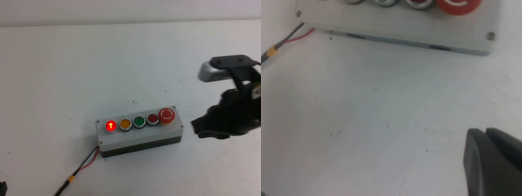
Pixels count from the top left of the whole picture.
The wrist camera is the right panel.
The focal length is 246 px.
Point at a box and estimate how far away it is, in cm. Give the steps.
Location: (395, 25)
Edges: (315, 27), (497, 27)
Size in pixels = 497 - 315 = 182 px
Real size ~ 18.6 cm
Distance from the camera = focal length * real size / size in pixels = 246 * 18.6 / 182 = 25.1 cm
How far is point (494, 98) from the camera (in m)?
0.27
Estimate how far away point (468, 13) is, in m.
0.21
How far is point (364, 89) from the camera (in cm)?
31.7
